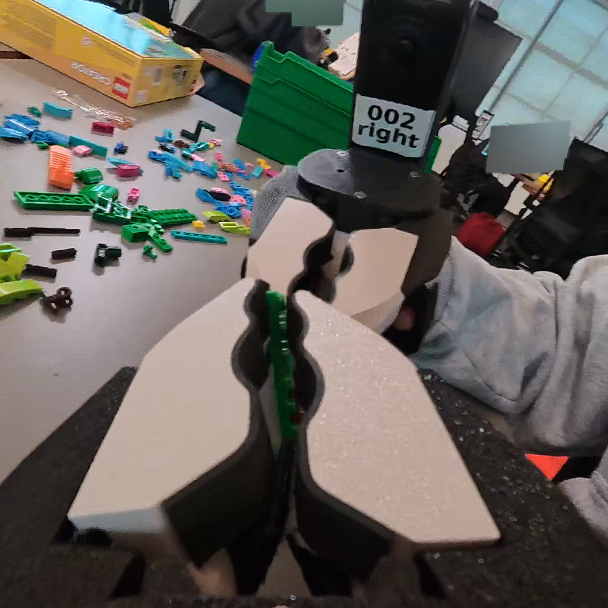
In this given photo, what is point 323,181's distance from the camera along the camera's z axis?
22.1 centimetres

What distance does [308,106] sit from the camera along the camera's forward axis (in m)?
0.63

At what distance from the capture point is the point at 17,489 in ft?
0.21

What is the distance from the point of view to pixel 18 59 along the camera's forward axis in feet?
1.70

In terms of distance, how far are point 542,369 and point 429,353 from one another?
0.08 metres

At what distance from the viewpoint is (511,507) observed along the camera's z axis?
0.223 feet

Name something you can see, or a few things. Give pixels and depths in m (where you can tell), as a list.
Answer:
- yellow box [86, 45]: 0.536 m
- grey sleeve [607, 343]: 0.307 m
- green plate [281, 362]

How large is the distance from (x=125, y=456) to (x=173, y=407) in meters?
0.01

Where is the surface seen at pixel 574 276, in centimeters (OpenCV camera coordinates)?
(20.2, -1.9, 34.8)

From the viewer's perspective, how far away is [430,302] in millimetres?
235

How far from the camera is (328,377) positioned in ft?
0.30

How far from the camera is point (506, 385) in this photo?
0.32 meters

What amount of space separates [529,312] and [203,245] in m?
0.25

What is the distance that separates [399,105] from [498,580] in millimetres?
211

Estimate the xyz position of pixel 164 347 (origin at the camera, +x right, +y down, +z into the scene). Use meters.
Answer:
(-0.032, 0.010, 0.098)
